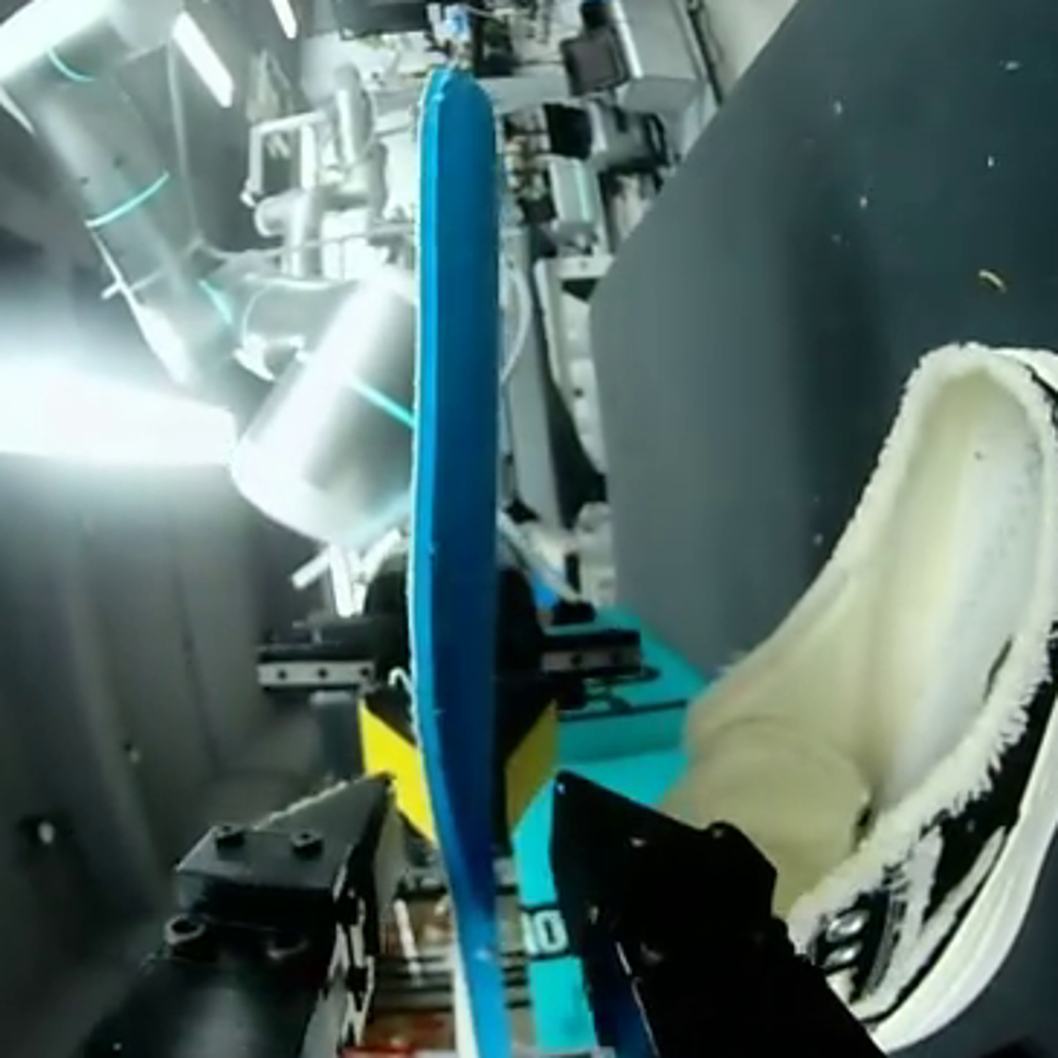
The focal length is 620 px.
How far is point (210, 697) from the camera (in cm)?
410.2
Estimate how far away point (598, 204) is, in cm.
258.3
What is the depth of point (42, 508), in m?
2.449
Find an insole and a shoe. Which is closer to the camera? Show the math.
Insole: pixel (456, 433), depth ≈ 8.0 cm
Shoe: pixel (978, 668), depth ≈ 13.5 cm
Comparison: 8.0 < 13.5
Closer: insole
